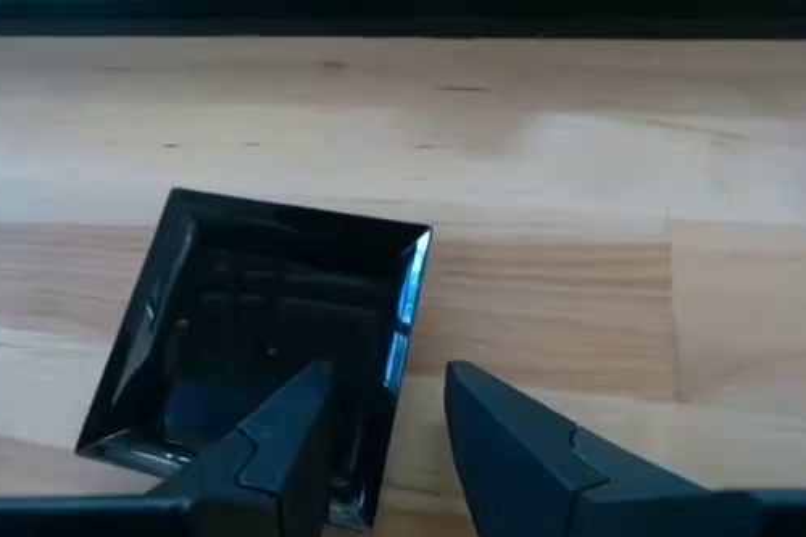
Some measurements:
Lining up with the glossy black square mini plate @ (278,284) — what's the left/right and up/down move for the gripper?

left: 0.027 m; up: 0.013 m

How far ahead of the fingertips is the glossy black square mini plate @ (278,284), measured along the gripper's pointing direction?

about 0.022 m

